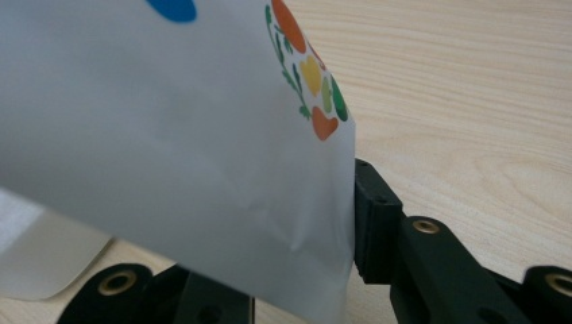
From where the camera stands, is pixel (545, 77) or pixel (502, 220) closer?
Pixel (502, 220)
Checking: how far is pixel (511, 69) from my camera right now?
7.7 inches
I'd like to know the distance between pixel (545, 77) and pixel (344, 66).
5.0 inches
